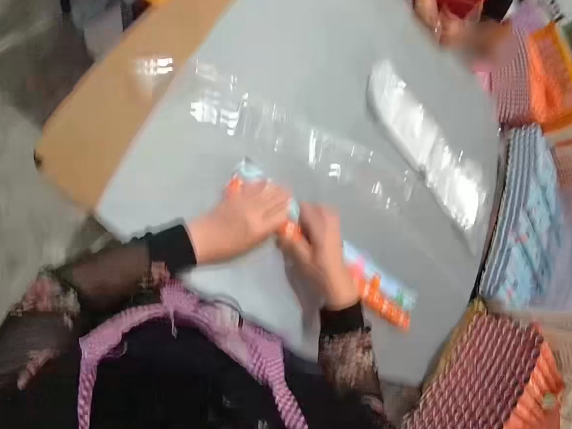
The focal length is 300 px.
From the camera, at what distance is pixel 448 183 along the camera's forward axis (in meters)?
0.67

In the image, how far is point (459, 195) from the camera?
0.67 metres

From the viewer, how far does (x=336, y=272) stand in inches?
17.32

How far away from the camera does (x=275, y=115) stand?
1.624 feet

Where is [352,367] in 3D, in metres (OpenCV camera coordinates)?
(0.104, 0.221, 0.393)

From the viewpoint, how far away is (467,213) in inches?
26.09

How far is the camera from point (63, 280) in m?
0.27

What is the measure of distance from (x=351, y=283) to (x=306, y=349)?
0.17 m

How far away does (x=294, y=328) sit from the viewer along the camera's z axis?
505 mm

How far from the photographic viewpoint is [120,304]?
12.58 inches

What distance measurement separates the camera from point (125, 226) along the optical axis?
36.9 centimetres

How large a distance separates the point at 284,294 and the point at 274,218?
0.15m

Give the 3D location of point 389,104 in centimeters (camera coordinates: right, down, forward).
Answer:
(23.3, -23.2, 60.6)

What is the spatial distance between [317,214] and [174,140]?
9.57 inches

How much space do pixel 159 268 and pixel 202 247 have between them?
63 mm

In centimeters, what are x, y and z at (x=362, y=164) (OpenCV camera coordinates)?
(14.7, -9.2, 56.1)
